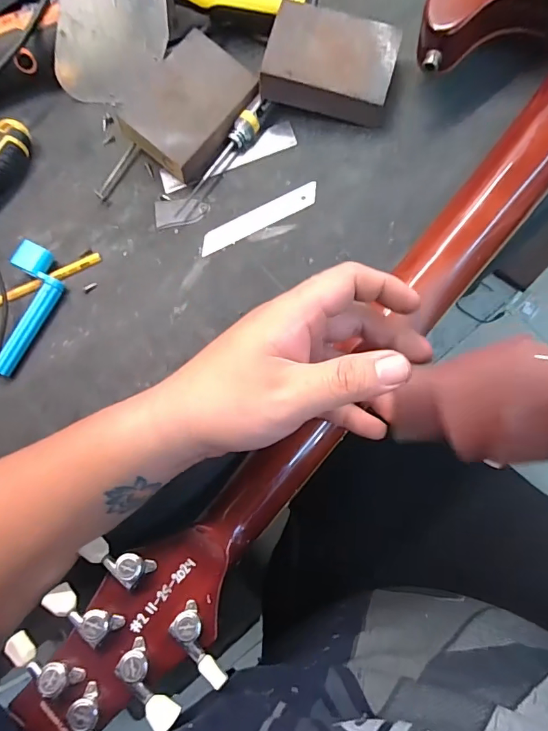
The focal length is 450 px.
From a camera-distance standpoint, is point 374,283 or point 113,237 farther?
point 113,237

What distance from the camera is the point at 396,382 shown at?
0.22 metres

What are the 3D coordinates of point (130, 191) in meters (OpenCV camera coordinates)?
(-0.127, -0.152, 0.405)

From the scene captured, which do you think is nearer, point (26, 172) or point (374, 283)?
point (374, 283)

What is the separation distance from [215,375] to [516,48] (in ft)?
1.21

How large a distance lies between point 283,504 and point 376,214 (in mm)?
236

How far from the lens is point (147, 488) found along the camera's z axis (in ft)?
0.85

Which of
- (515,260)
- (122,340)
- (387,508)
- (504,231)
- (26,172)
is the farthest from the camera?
(515,260)

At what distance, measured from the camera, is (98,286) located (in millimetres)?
382

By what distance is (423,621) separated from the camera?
33.4 centimetres

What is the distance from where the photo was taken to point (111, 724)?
24.7 centimetres

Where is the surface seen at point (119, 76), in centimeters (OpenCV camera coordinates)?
(-13.9, -25.8, 42.0)

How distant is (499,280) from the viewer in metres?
1.07

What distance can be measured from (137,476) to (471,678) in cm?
25.0

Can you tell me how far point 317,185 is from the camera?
37.7 centimetres

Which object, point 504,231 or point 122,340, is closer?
point 504,231

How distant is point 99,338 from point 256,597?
0.37 m

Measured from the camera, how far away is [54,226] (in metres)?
0.41

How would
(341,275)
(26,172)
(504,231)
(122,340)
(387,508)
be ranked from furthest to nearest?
(387,508) → (26,172) → (122,340) → (504,231) → (341,275)

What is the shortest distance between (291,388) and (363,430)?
0.256 feet

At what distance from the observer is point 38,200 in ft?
1.38

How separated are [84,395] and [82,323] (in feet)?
0.20

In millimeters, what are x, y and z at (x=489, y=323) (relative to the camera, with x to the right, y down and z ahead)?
(517, -99, 1086)
